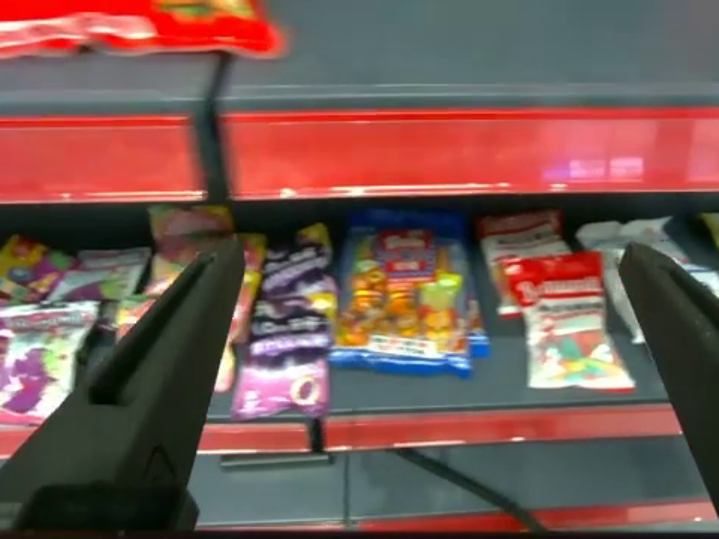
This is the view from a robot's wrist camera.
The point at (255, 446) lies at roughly 0.546 meters from the camera.
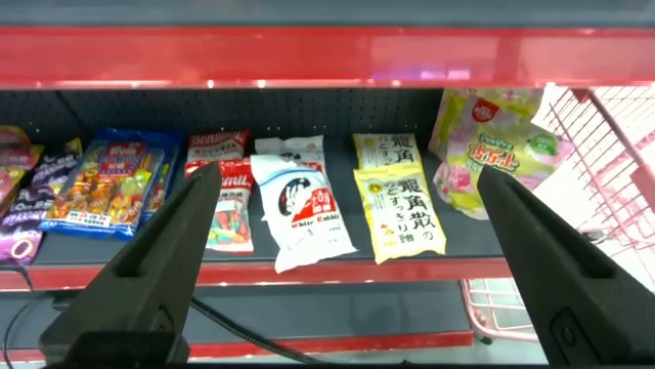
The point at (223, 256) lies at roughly 0.544 meters from the camera.
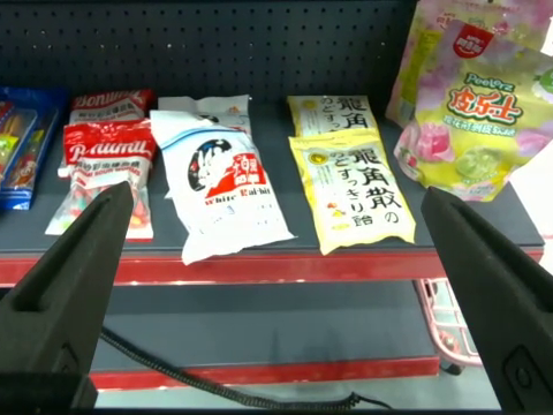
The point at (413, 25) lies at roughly 0.503 meters from the camera.
